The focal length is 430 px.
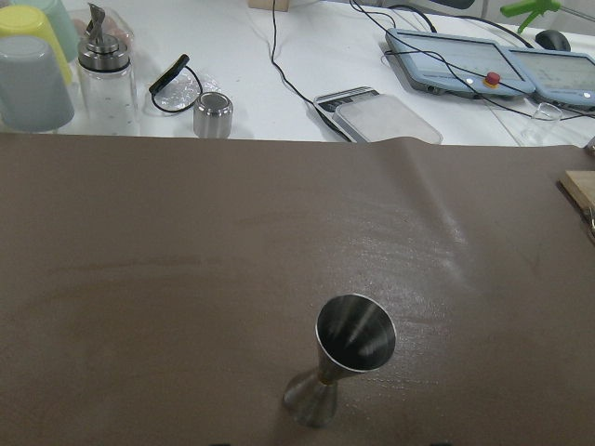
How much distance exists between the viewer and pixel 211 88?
2.432ft

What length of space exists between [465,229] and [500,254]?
0.150 ft

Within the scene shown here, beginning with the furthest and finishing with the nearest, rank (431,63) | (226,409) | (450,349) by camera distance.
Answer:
(431,63), (450,349), (226,409)

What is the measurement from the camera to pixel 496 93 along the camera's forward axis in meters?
0.898

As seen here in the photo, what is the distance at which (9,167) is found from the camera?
41.1 centimetres

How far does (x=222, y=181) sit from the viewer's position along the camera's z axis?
459 mm

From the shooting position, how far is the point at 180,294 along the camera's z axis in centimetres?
36.4

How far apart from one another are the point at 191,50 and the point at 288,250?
0.567 metres

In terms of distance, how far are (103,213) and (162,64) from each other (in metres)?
0.461

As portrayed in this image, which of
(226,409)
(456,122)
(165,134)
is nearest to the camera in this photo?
(226,409)

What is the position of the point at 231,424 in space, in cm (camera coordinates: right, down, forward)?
(-4.7, 14.1, 30.6)

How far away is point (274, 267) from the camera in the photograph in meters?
0.401

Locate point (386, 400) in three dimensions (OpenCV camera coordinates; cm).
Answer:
(7.0, 13.8, 34.1)

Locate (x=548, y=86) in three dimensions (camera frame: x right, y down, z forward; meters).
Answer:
(0.567, -0.314, 0.974)

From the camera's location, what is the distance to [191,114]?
68.4cm

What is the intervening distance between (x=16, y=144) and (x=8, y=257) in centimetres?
14.2

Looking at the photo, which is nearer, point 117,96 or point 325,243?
point 325,243

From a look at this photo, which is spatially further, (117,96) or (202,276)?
(117,96)

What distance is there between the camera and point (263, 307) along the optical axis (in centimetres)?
37.2

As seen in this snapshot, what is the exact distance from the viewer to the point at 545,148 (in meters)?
0.639

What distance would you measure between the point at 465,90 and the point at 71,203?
0.774 m

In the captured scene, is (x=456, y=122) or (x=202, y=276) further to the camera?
(x=456, y=122)

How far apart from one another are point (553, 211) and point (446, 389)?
1.040 feet
